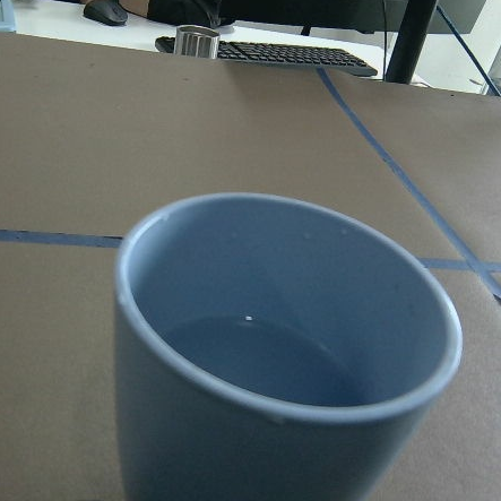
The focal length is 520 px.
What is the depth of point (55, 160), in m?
0.375
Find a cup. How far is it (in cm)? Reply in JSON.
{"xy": [288, 345], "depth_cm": 17.1}
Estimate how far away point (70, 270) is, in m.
0.275
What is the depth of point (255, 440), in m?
0.094
